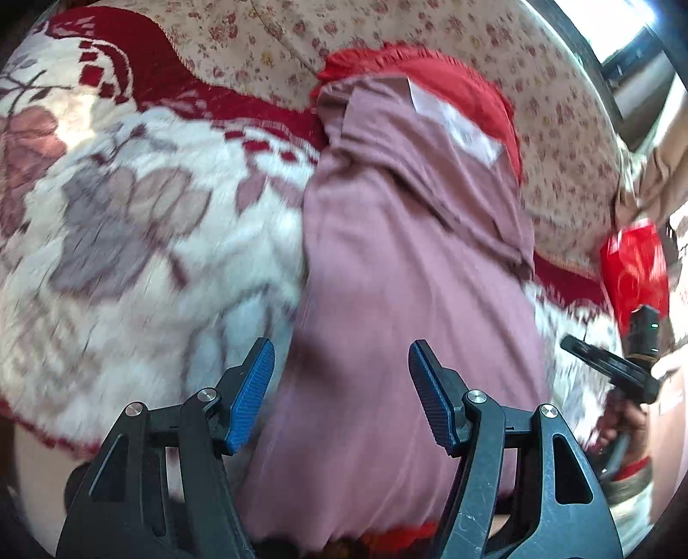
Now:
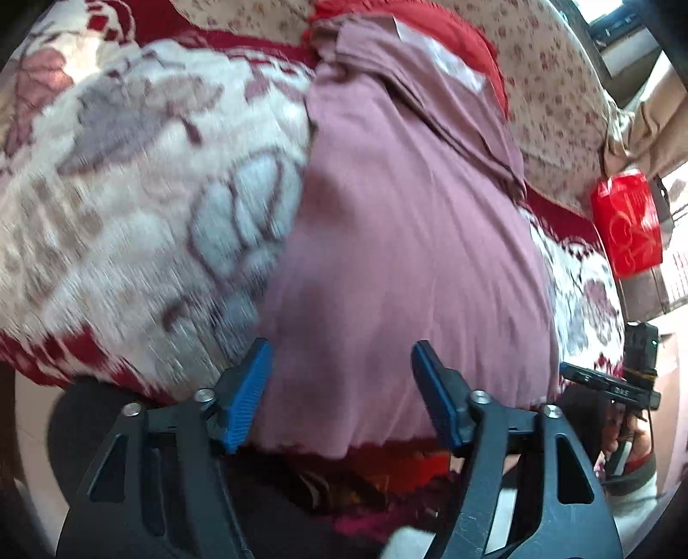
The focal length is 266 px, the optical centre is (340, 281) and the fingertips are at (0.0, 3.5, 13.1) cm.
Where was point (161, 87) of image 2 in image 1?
[146, 188]
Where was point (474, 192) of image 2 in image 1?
[477, 294]
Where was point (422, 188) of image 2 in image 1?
[420, 312]
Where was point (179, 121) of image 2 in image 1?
[162, 249]
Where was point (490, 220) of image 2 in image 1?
[491, 323]
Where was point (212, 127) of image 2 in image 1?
[196, 261]
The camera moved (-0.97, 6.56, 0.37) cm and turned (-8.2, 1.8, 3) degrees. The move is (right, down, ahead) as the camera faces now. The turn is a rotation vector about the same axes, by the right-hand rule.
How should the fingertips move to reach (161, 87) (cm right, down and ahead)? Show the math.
Same point in image 1: (146, 188)
Lens distortion: too large to triangulate
Depth by eye ≈ 12.1 cm
Right of the camera ≈ -13.2 cm
Down from the camera ≈ -14.3 cm
Offset = (right, down, depth) − fingertips = (-13.2, -14.3, 12.1) − (0.0, 3.5, 13.1) = (-13.2, -17.8, -1.0) cm
Between the fingers? no
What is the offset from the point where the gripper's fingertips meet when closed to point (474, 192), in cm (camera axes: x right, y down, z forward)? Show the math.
Same point in image 1: (477, 294)
Lens distortion: too large to triangulate
Depth by eye ≈ 24.9 cm
Right of the camera ≈ 14.4 cm
Down from the camera ≈ -9.7 cm
Offset = (right, down, depth) − fingertips = (14.4, -9.7, 24.9) − (0.0, 3.5, 13.1) = (14.4, -13.2, 11.8) cm
Between the fingers? no
